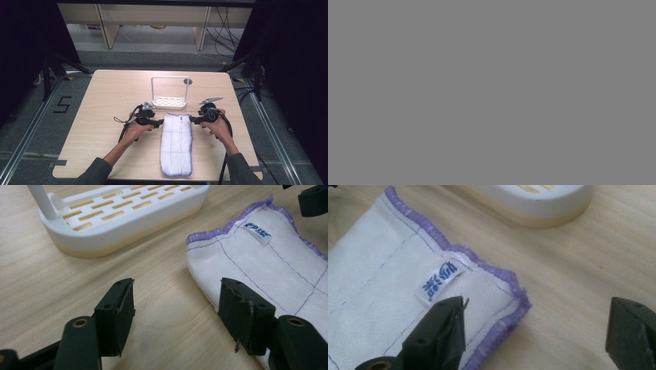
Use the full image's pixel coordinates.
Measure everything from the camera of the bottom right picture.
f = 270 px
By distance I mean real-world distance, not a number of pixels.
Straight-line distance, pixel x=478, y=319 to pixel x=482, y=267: 0.03 metres.
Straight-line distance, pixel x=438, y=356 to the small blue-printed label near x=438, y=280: 0.08 metres.
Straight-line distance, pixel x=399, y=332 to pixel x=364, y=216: 0.10 metres.
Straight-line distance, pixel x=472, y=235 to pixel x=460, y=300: 0.09 metres.
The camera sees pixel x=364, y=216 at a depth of 0.19 metres.
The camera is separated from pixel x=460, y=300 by 0.09 metres.
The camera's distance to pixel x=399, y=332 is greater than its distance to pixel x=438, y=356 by 0.07 metres.
